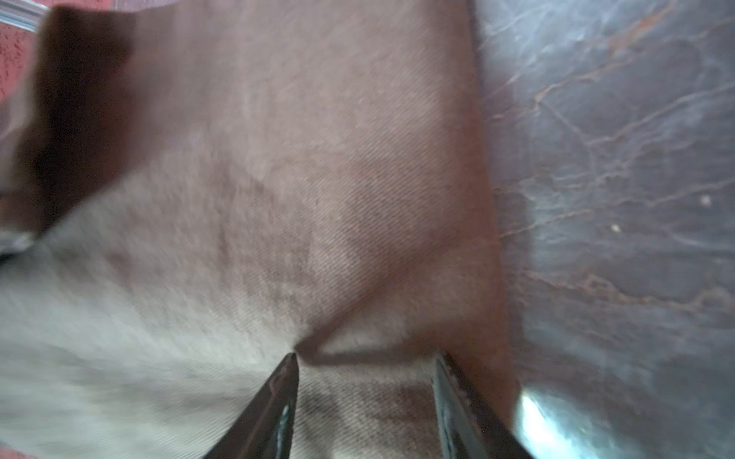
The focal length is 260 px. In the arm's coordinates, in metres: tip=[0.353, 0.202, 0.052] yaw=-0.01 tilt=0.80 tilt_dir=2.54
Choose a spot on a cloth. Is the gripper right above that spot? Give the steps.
Cloth: at (249, 144)
Going straight down, the gripper lands at: (369, 363)
Gap right in the image ~ -0.039 m
Gap up in the image ~ 0.079 m
Image right, in the arm's axes = (cos(yaw), sin(yaw)) = (cos(-0.01), sin(-0.01)) = (1.000, -0.010)
Image up, in the arm's axes = (-sin(yaw), cos(yaw)) = (0.010, 1.000)
Move = gap right * image right + gap up * image up = -0.039 * (1.000, -0.010) + 0.079 * (0.010, 1.000) = (-0.038, 0.079) m
Goal = tip + move = (0.353, 0.202) + (-0.038, 0.079) = (0.315, 0.281) m
Distance to move = sqrt((-0.038)**2 + 0.079**2) = 0.088 m
Lined up (within 0.02 m)? 0.088 >= 0.02, so no
